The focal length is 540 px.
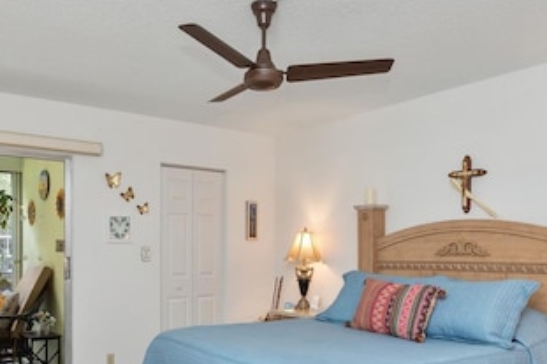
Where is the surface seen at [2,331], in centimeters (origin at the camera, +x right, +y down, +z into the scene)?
(-227, 125, 411)

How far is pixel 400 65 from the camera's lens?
12.4ft

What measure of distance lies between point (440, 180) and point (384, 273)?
85 cm

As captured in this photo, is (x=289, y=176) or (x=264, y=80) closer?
(x=264, y=80)

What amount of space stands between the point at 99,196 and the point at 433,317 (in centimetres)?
279

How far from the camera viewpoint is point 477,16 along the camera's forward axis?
3.11 m

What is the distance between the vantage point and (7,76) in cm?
365

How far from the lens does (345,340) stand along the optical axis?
10.3 feet

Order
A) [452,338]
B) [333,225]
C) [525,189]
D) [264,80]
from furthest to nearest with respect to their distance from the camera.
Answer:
[333,225], [525,189], [452,338], [264,80]

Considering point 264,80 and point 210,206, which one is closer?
point 264,80

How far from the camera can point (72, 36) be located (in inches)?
120

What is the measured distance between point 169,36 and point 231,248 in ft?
8.92

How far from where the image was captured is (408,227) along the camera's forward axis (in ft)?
14.6

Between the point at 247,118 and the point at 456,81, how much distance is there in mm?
1745

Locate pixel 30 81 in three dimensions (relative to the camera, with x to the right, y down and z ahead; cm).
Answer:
(-177, -73, 378)

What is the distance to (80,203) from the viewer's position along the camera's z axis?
4362 mm

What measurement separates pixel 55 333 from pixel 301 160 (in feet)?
9.42

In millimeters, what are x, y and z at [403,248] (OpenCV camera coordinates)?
(999, 548, 4432)

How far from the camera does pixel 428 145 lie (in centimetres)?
447

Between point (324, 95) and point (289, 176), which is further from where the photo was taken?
point (289, 176)

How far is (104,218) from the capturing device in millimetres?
4488

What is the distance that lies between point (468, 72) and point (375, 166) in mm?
1089

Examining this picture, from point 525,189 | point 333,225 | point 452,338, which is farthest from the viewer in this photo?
point 333,225
